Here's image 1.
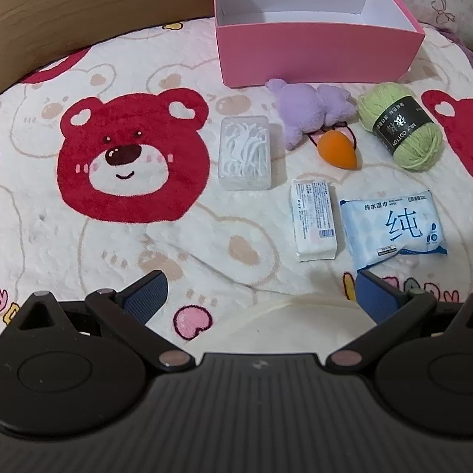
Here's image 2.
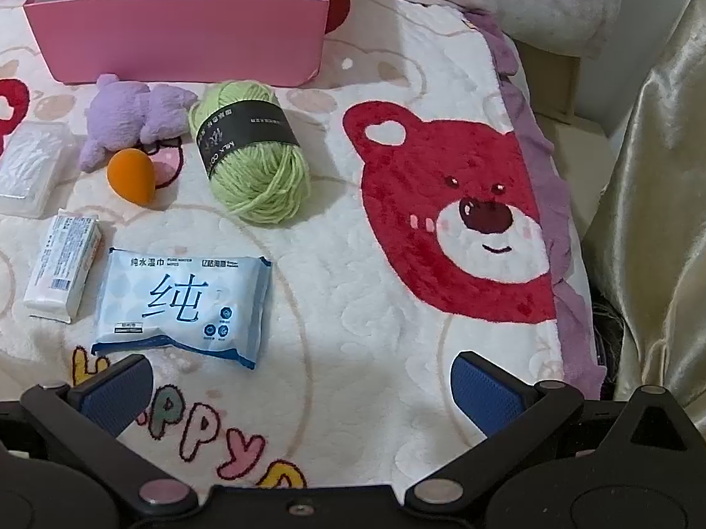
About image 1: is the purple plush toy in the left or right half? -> Right
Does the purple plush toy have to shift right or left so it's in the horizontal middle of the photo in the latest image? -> Right
